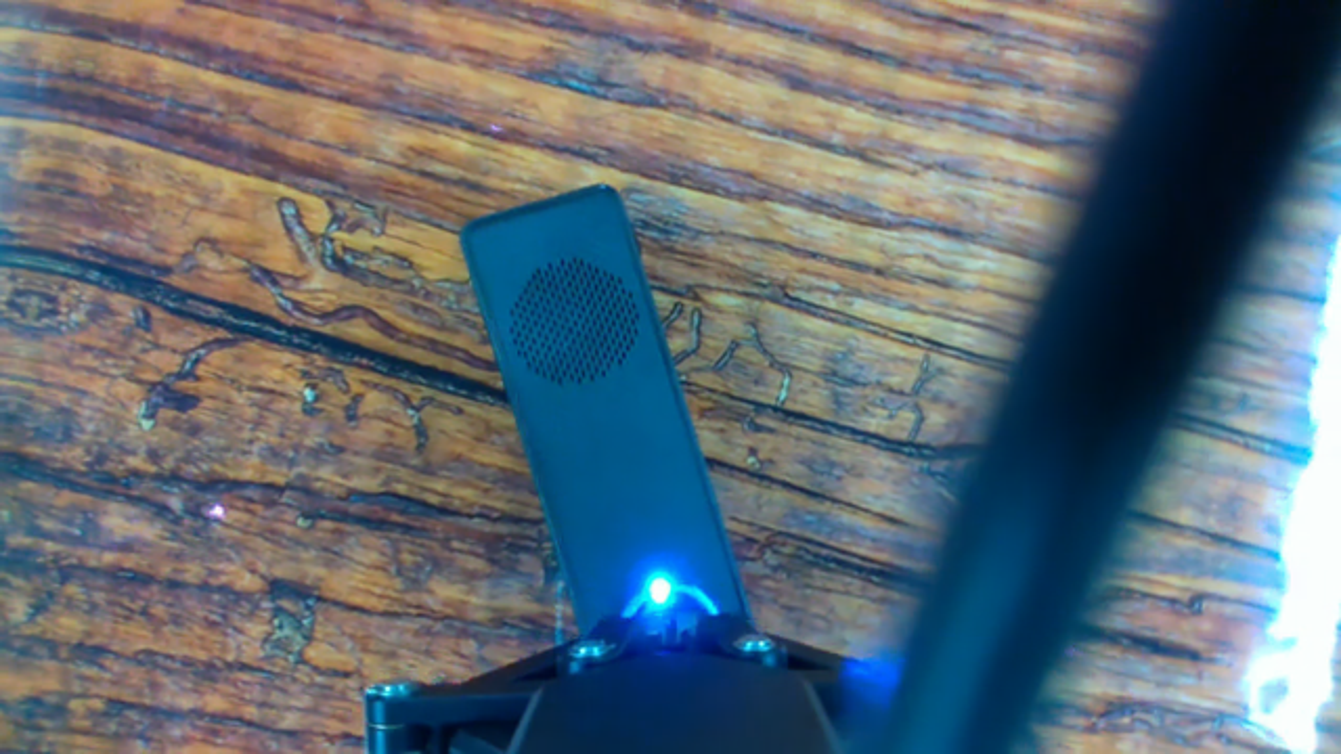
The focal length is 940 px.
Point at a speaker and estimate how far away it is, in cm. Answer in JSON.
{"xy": [552, 250], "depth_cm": 33.1}
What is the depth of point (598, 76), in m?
0.391
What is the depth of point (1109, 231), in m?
0.399
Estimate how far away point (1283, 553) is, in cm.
40.0
